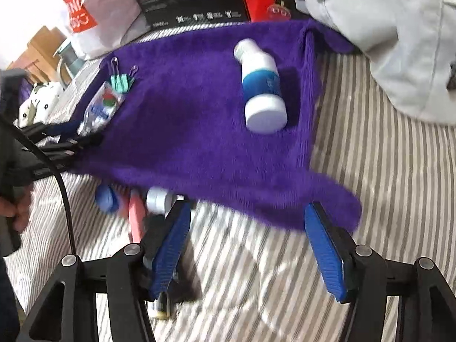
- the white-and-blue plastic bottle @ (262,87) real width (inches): 1.4
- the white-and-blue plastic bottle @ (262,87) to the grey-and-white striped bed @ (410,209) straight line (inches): 6.5
